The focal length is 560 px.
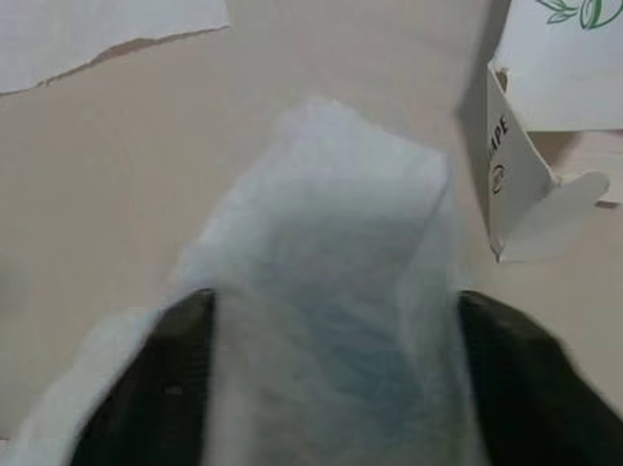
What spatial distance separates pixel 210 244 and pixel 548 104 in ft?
0.25

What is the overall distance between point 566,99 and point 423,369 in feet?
0.20

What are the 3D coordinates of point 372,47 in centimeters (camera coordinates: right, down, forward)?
(1.6, -5.0, 15.1)

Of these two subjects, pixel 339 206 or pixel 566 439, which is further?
pixel 339 206

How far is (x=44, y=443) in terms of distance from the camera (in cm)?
11.4

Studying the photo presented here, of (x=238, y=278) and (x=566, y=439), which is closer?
(x=566, y=439)

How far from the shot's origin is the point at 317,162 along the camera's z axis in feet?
0.45

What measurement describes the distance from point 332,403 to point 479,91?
0.280ft

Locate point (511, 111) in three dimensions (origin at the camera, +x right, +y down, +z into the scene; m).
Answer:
(0.040, -0.024, 0.112)

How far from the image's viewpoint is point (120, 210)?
0.14 m

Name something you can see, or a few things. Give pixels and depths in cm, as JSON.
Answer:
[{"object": "crumpled white tissue", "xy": [321, 229], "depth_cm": 12.6}]

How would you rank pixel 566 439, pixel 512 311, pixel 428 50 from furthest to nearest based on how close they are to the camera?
pixel 428 50 > pixel 512 311 > pixel 566 439

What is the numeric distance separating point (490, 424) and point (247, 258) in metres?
0.06

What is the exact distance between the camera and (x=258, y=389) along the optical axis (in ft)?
0.36

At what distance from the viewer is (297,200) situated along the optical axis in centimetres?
13.1

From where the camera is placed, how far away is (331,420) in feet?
0.35

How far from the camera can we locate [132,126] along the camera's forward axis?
5.96 inches

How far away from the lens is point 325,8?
159 millimetres
